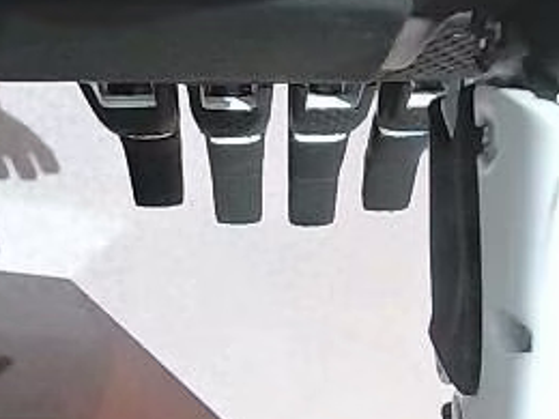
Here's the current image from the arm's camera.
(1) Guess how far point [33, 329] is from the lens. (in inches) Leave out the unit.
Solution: 19.7
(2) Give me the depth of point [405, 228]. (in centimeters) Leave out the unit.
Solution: 93.7
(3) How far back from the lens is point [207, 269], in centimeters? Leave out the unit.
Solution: 75.5
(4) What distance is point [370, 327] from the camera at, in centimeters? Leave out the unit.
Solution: 90.9
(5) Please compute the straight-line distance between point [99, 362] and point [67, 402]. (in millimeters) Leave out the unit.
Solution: 78
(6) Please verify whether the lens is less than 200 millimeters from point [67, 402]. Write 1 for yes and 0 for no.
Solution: 0
